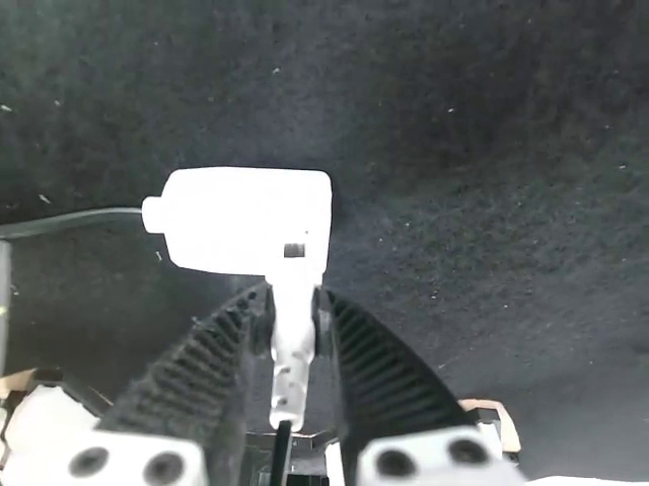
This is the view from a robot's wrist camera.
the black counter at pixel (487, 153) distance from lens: 14.0 centimetres
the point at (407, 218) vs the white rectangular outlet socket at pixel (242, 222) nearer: the white rectangular outlet socket at pixel (242, 222)
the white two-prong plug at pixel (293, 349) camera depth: 12.5 centimetres
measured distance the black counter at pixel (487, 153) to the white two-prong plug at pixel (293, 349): 8.2 centimetres
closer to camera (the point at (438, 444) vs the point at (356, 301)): the point at (438, 444)
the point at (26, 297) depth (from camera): 17.4 centimetres
